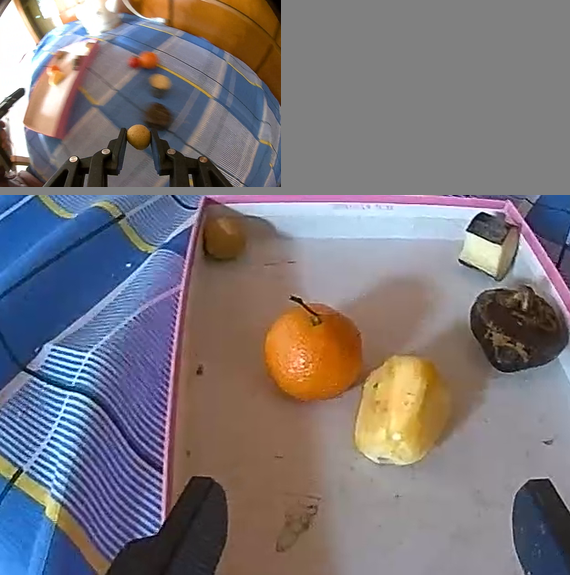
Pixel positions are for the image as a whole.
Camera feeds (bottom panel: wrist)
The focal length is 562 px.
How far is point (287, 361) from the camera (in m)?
0.224
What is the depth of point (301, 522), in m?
0.200
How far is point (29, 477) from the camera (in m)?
0.196
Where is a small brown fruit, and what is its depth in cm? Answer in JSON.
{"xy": [224, 237], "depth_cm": 29.2}
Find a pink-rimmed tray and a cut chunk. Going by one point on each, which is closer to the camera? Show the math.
Pink-rimmed tray: pixel (181, 342), depth ≈ 23.1 cm
Cut chunk: pixel (491, 246), depth ≈ 30.2 cm
Compare the depths: 23.1 < 30.2
Answer: pink-rimmed tray
